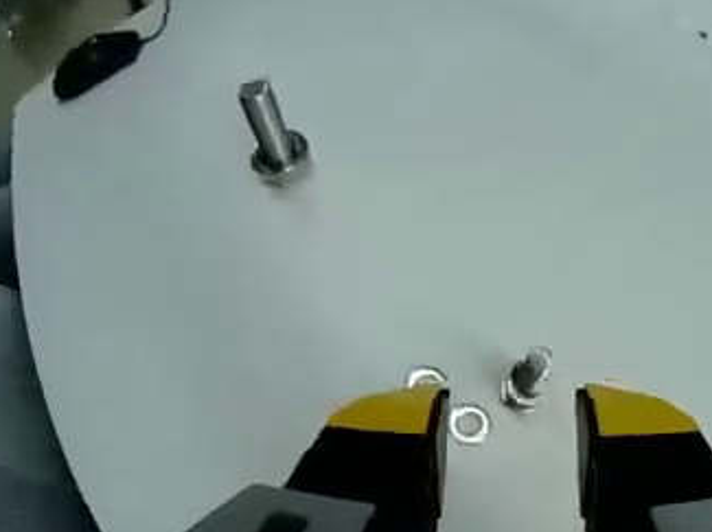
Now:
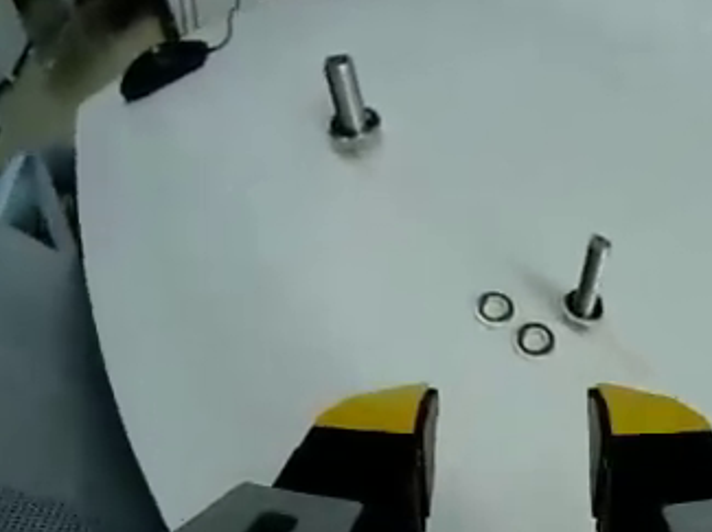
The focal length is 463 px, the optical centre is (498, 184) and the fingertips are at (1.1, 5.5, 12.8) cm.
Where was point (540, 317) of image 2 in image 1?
[476, 398]
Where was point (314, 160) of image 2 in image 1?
[237, 193]
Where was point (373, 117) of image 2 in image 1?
[300, 143]
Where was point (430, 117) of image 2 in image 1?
[366, 134]
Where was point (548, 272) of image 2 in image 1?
[488, 341]
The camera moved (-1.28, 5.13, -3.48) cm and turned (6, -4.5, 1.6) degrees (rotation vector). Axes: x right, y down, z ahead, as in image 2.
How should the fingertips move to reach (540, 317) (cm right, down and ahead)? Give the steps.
Same point in image 1: (476, 398)
Lens distortion: too large to triangulate
Depth by eye ≈ 22.0 cm
Right of the camera ≈ 2.1 cm
Down from the camera ≈ 6.5 cm
From the fingertips = (right, down, depth) − fingertips = (2.1, 6.5, 22.0) − (1.1, 5.5, 12.8) = (1.0, 1.0, 9.2) cm
Would closing now pinch that exact spot? no
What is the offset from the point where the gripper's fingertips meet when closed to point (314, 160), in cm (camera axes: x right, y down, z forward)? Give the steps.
Same point in image 1: (237, 193)
Lens distortion: large, but it has little effect on this depth
Without the rotation = (237, 193) rotated by (-6, 4.5, -1.6) degrees = (282, 247)
Parallax in y = 247 − 160 = 87 px
Pixels from centre = 247 − 184 = 63 px
Depth = (focal length × move down − pixels from centre × move ahead) / parallax = (463 × 5.13 − 63 × (-3.48)) / 87 = (2375.19 − (-219.24)) / 87 = 2594.43 / 87 = 29.8 cm
Right of the camera ≈ -12.6 cm
Down from the camera ≈ -1.6 cm
From the fingertips = (right, down, depth) − fingertips = (-12.6, -1.6, 29.8) − (1.1, 5.5, 12.8) = (-13.7, -7.1, 17.0) cm
Would closing now pinch that exact spot? no
